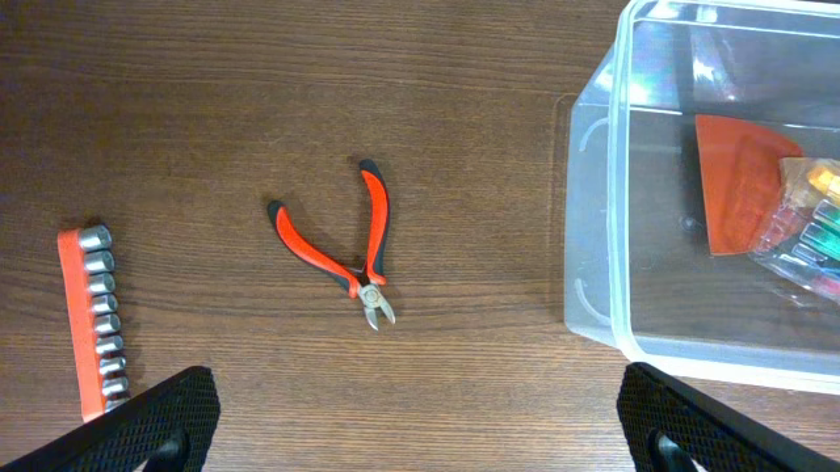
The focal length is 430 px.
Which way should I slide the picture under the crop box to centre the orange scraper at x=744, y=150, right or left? left
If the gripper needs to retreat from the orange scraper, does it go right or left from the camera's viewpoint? left
